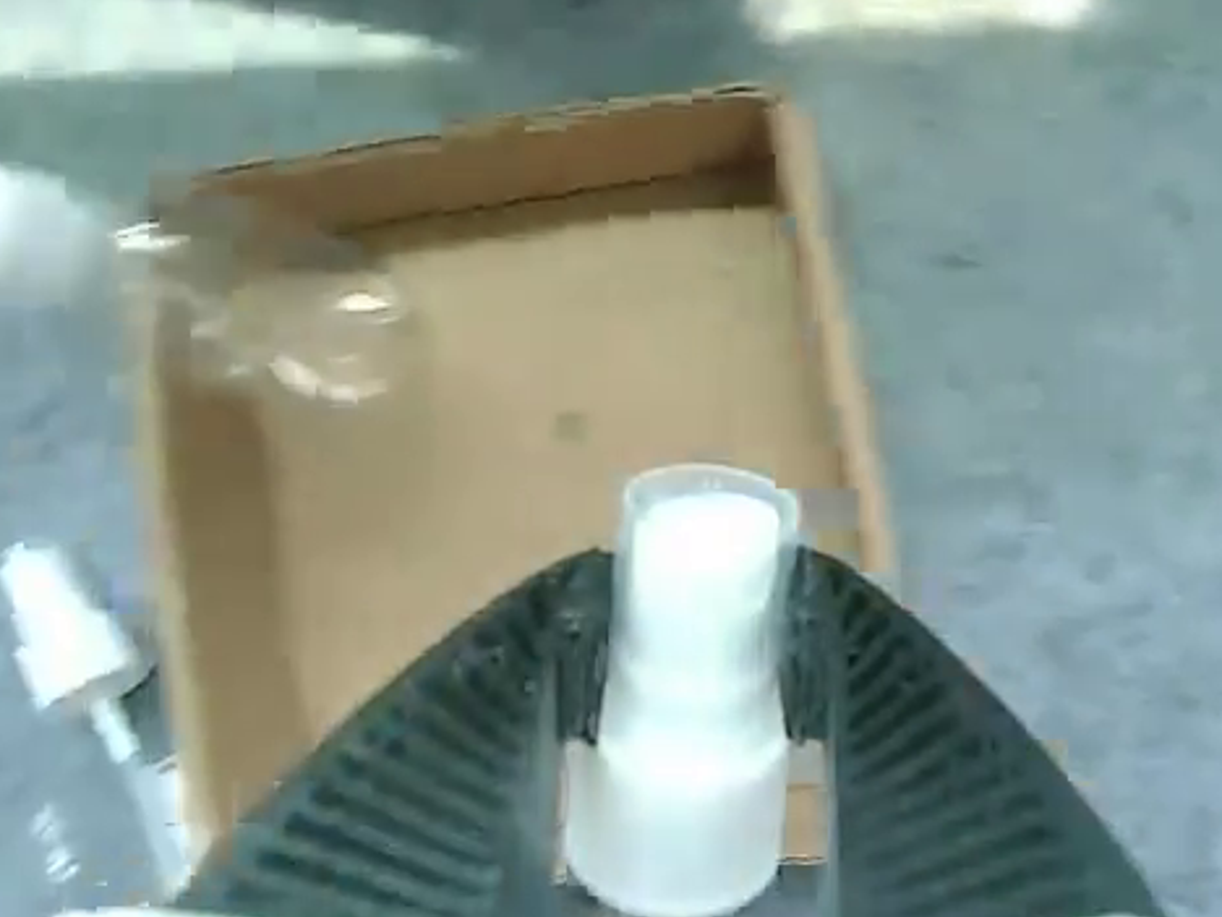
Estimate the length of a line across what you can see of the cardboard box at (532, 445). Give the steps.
Physical span ≈ 15.1 cm
Endpoints: (152, 515), (861, 386)
Apparent span = sqrt((861 - 152)^2 + (515 - 386)^2) = 721 px
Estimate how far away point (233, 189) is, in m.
0.260
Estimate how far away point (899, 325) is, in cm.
27.7
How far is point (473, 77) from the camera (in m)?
0.292
